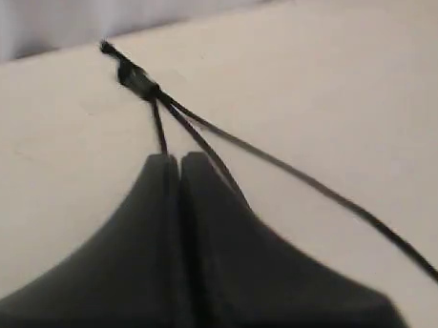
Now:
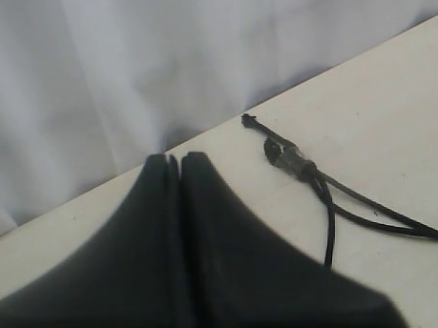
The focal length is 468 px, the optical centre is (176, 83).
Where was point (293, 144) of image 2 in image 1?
[143, 70]
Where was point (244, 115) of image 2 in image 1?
[103, 42]
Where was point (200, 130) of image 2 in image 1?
[57, 46]
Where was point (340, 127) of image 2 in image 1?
[186, 65]
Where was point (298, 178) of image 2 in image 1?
[142, 97]
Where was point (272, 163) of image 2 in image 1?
[122, 83]
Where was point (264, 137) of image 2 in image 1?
[119, 62]
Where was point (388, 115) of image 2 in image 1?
[227, 63]
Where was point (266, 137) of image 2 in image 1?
[120, 62]
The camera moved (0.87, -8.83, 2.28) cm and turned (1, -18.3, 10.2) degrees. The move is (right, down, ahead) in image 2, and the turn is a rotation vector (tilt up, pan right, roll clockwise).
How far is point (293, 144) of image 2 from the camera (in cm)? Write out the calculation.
In image 1: (143, 70)
Lens distortion: small
Corrected for the turn = (143, 70) rotated by (-1, 18.3, -10.2) degrees = (293, 71)
Parallax in y = 71 − 144 = -73 px
Pixels from centre = 71 − 83 = -12 px
Depth = (focal length × move down − pixels from centre × move ahead) / parallax = (468 × (-8.83) − (-12) × 2.28) / (-73) = (-4132.44 − (-27.36)) / (-73) = -4105.08 / (-73) = 56.2 cm
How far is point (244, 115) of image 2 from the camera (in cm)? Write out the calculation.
In image 1: (103, 42)
Lens distortion: small
Corrected for the turn = (103, 42) rotated by (-1, 18.3, -10.2) degrees = (248, 50)
Parallax in y = 50 − 115 = -65 px
Pixels from centre = 50 − 83 = -33 px
Depth = (focal length × move down − pixels from centre × move ahead) / parallax = (468 × (-8.83) − (-33) × 2.28) / (-65) = (-4132.44 − (-75.24)) / (-65) = -4057.2 / (-65) = 62.4 cm
